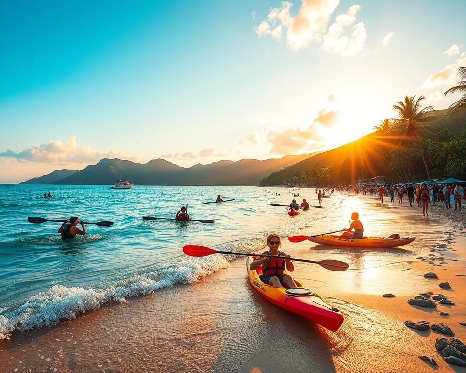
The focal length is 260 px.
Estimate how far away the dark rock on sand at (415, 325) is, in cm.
384.8
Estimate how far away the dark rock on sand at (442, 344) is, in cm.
335.4
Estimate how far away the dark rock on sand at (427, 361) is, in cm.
314.5
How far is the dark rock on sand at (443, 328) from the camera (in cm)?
367.8
